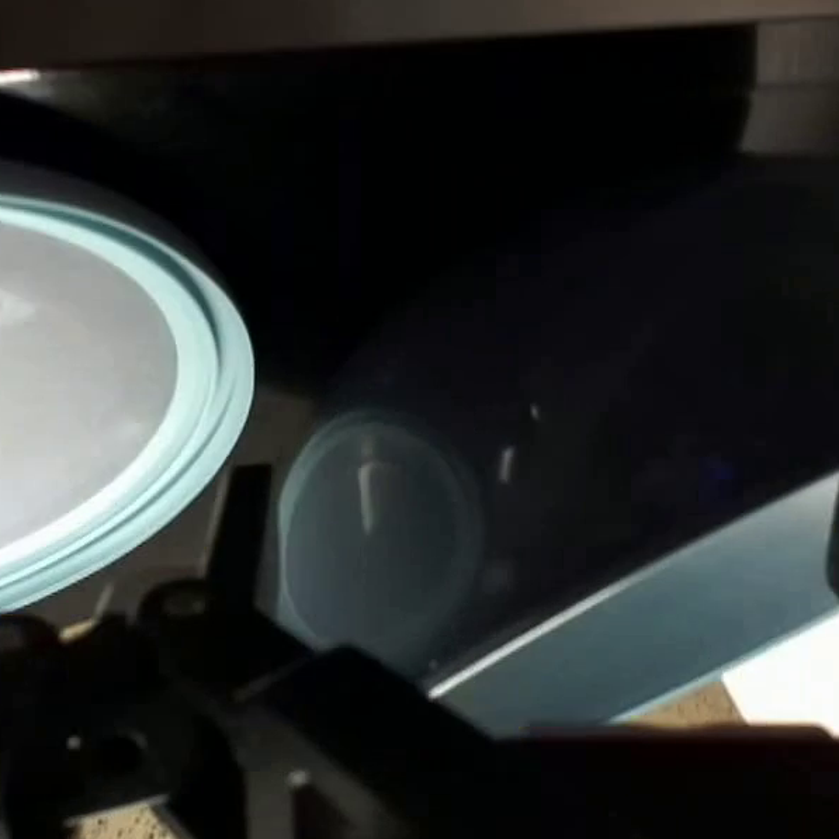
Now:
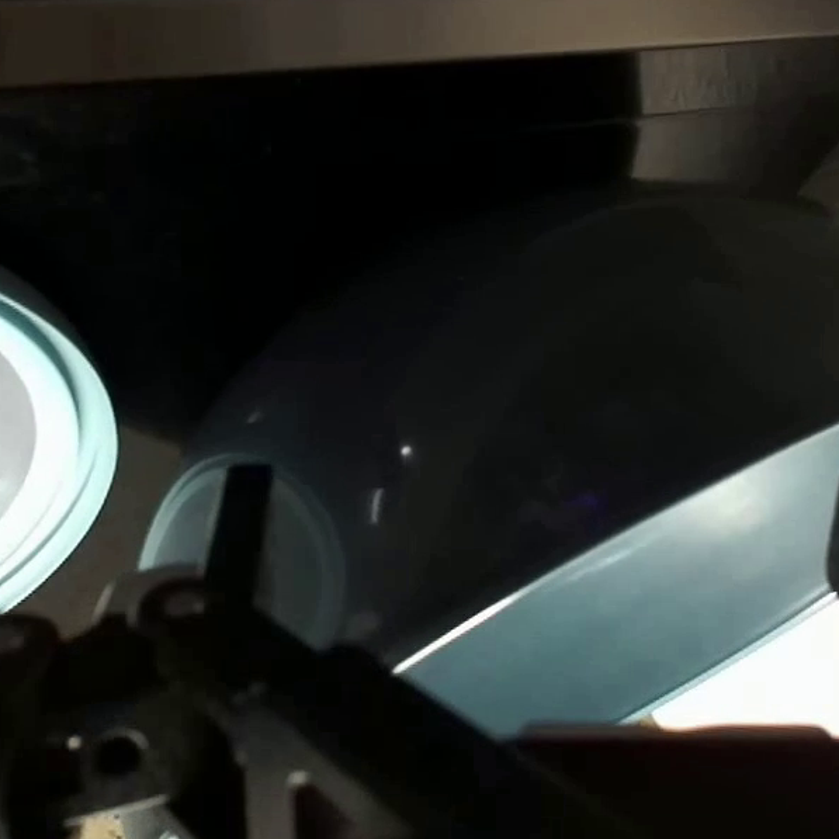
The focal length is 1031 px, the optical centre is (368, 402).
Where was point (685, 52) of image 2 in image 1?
[803, 24]
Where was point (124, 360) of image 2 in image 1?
[260, 313]
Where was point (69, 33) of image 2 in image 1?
[245, 2]
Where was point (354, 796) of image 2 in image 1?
on the gripper
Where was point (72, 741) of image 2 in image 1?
on the gripper
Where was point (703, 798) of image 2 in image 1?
on the gripper
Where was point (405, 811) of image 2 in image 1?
on the gripper
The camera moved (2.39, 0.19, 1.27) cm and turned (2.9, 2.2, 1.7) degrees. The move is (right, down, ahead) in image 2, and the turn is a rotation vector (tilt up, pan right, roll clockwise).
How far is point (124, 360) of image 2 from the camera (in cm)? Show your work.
Same point in image 1: (260, 313)
Lens distortion: small
Corrected for the turn = (260, 313) rotated by (-2.9, -2.2, -1.7) degrees = (218, 369)
Shift in x = 218 - 124 = 94 px
Pixels from centre = 218 - 368 = -150 px
Depth = (focal length × move right - pixels from centre × move ahead) / shift = (1031 × 2.39 - (-150) × 1.27) / 94 = (2464.09 - (-190.5)) / 94 = 2654.59 / 94 = 28.2 cm
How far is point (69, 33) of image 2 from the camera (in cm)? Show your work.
Same point in image 1: (245, 2)
Lens distortion: small
Corrected for the turn = (245, 2) rotated by (-2.9, -2.2, -1.7) degrees = (196, 63)
Shift in x = 196 - 69 = 127 px
Pixels from centre = 196 - 368 = -172 px
Depth = (focal length × move right - pixels from centre × move ahead) / shift = (1031 × 2.39 - (-172) × 1.27) / 127 = (2464.09 - (-218.44)) / 127 = 2682.53 / 127 = 21.1 cm
